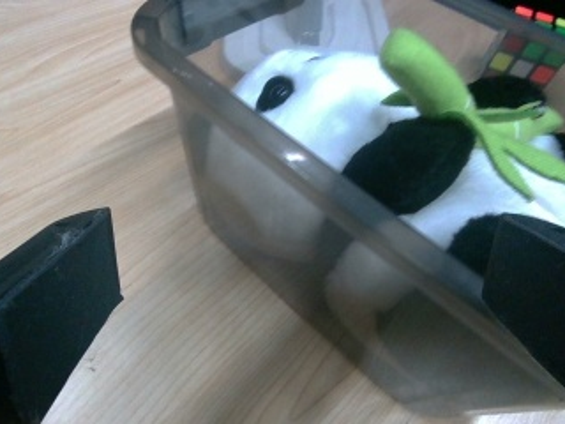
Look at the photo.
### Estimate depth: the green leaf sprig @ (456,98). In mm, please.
153 millimetres or so.

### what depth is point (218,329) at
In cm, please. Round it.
Looks like 21 centimetres.

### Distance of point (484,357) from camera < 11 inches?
yes

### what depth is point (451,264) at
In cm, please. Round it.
Point (451,264) sits about 11 centimetres away.

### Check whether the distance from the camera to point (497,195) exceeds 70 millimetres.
yes

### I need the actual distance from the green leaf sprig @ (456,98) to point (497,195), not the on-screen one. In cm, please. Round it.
My estimate is 4 centimetres.

